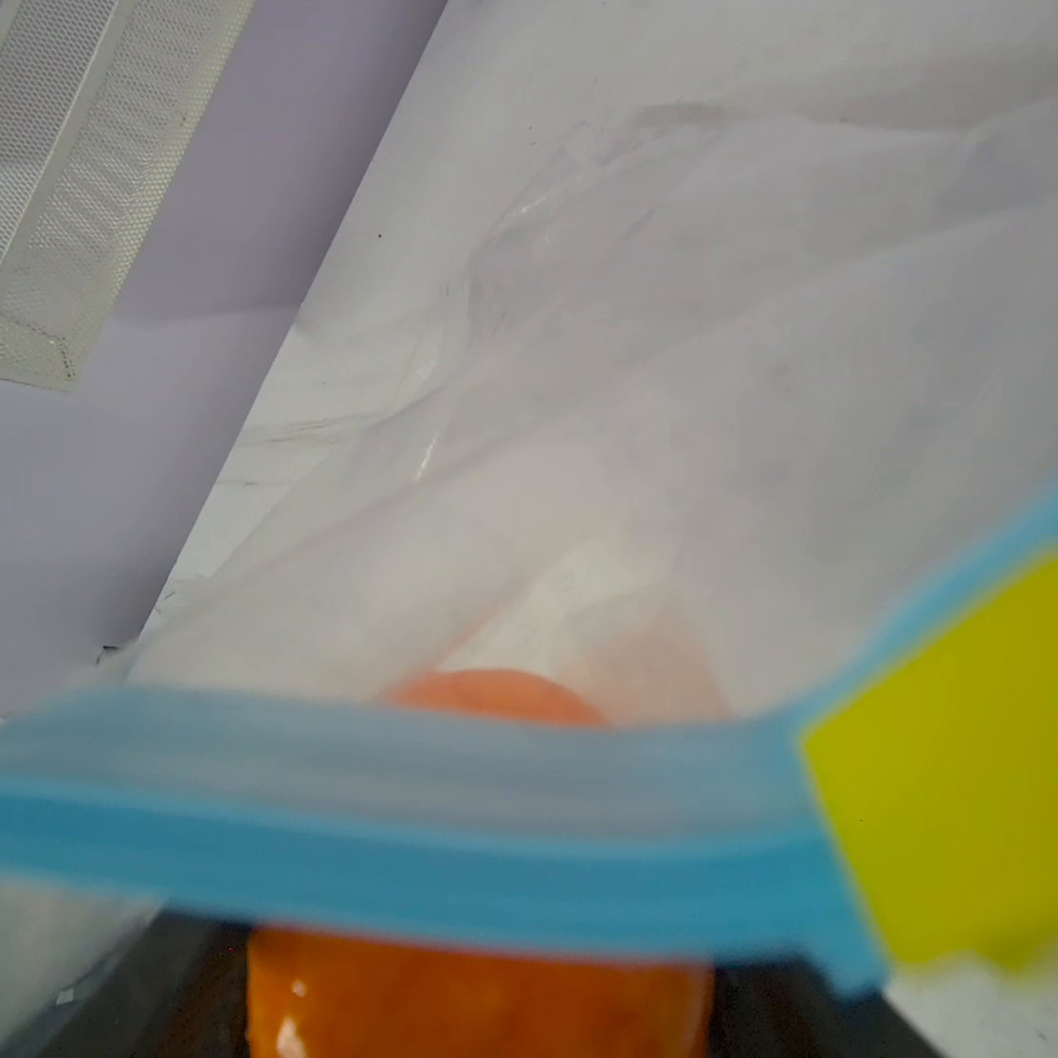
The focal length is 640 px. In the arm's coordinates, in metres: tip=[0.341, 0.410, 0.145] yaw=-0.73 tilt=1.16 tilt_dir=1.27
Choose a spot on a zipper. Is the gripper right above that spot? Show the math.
Zipper: pixel (266, 836)
Spot straight below the gripper: (785, 842)
Offset right in the picture ~ 0.001 m
Offset up in the picture ~ -0.001 m
Picture right, in the arm's axes = (cos(yaw), sin(yaw)) = (cos(-0.73), sin(-0.73)) = (0.745, -0.667)
Picture up, in the arm's axes = (-sin(yaw), cos(yaw)) = (0.667, 0.745)
Move = offset right * picture right + offset up * picture up = 0.001 * (0.745, -0.667) + (-0.001) * (0.667, 0.745) = (0.000, -0.001) m
New position = tip + move = (0.341, 0.410) + (0.000, -0.001) = (0.341, 0.409) m
Length of the move = sqrt(0.000**2 + (-0.001)**2) = 0.001 m
Lined up (within 0.02 m)? 0.001 < 0.02, so yes
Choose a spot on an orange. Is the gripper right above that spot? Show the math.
Orange: pixel (464, 994)
Spot straight below the gripper: (785, 842)
Offset right in the picture ~ 0.018 m (as if seen from straight overhead; perspective puts the point's pixel left of the landing spot)
Offset up in the picture ~ -0.014 m
Picture right, in the arm's axes = (cos(yaw), sin(yaw)) = (cos(-0.73), sin(-0.73)) = (0.745, -0.667)
Picture up, in the arm's axes = (-sin(yaw), cos(yaw)) = (0.667, 0.745)
Move = offset right * picture right + offset up * picture up = 0.018 * (0.745, -0.667) + (-0.014) * (0.667, 0.745) = (0.004, -0.022) m
New position = tip + move = (0.341, 0.410) + (0.004, -0.022) = (0.345, 0.388) m
Length of the move = sqrt(0.004**2 + (-0.022)**2) = 0.022 m
Lined up (within 0.02 m)? 0.022 >= 0.02, so no
